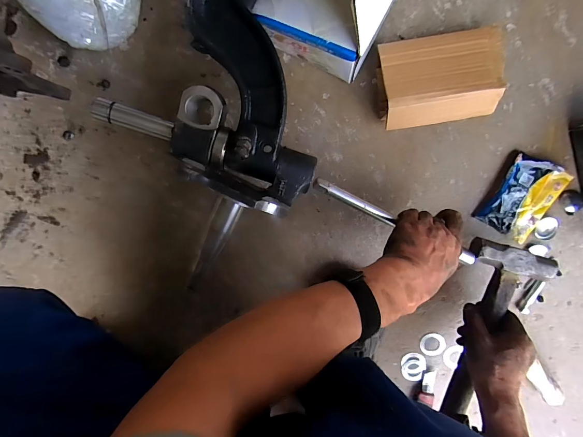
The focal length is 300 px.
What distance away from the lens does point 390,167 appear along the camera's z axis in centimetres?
45.8

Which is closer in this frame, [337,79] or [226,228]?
[226,228]

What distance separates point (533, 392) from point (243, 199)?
60.1 centimetres

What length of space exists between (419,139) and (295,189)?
230 millimetres

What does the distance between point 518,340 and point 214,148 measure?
45.1 centimetres

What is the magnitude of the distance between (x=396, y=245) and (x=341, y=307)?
0.12 metres

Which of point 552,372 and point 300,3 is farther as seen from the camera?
point 552,372

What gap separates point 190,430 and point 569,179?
0.55 metres

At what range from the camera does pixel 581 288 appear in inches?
18.82

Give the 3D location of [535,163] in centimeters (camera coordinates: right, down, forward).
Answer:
(34.7, -7.8, 42.8)

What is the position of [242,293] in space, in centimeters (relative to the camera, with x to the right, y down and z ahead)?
(-8.3, 12.6, 50.6)

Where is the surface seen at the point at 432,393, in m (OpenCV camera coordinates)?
(0.237, 0.294, 0.508)

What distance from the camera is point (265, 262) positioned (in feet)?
1.64

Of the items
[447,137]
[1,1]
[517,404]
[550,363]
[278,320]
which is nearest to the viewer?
[278,320]

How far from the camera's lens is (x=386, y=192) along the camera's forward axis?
46.6 cm

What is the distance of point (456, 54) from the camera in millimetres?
397

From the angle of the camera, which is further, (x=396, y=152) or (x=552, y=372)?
(x=552, y=372)

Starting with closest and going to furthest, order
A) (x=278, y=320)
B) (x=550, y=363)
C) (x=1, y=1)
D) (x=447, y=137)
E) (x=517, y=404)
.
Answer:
(x=278, y=320)
(x=1, y=1)
(x=517, y=404)
(x=447, y=137)
(x=550, y=363)

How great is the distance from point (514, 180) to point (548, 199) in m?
0.06

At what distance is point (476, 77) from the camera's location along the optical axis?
39.3 centimetres

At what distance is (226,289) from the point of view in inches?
19.81

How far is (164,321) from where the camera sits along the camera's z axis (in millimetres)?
508

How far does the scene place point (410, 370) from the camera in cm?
51.5
